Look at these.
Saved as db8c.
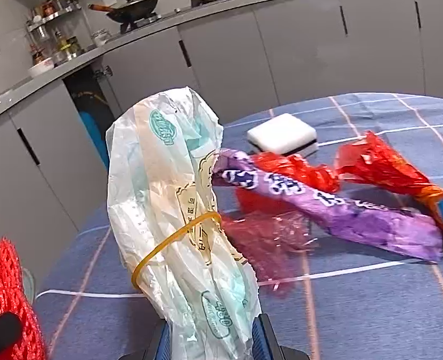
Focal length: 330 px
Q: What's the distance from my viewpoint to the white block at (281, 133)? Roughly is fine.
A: roughly 34 centimeters
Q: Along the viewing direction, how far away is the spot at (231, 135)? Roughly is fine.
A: roughly 43 centimeters
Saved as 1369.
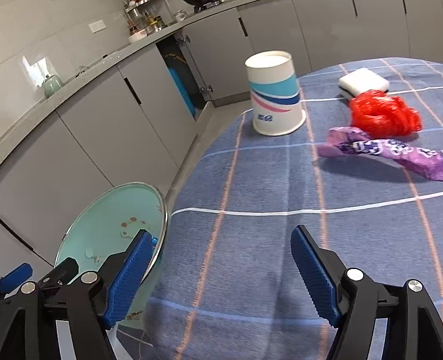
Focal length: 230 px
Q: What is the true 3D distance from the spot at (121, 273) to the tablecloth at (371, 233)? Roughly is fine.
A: roughly 17 centimeters
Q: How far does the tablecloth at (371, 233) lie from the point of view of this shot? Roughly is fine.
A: roughly 15 centimeters
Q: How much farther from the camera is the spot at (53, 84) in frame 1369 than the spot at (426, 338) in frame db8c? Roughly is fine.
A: 80 centimeters
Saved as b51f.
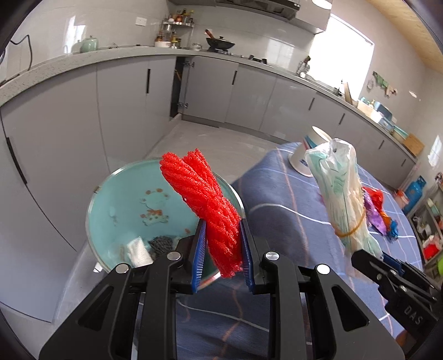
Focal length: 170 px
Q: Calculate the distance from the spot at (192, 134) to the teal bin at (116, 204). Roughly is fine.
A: roughly 140 centimeters
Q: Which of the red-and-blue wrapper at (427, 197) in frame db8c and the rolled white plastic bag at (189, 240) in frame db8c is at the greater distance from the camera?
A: the red-and-blue wrapper
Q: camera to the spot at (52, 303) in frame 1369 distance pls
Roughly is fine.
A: roughly 6 centimeters
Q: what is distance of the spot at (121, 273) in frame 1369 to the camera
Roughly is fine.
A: roughly 8 centimeters
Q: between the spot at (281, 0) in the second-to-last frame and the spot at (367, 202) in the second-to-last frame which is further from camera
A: the spot at (281, 0) in the second-to-last frame
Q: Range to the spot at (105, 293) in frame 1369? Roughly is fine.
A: roughly 7 centimeters
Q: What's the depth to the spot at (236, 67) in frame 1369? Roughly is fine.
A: roughly 156 centimeters
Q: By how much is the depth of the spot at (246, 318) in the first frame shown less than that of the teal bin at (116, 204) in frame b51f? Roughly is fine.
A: 14 centimeters
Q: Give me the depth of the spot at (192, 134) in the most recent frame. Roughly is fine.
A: roughly 156 centimeters
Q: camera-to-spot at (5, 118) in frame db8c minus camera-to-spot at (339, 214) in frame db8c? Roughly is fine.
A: roughly 70 centimeters
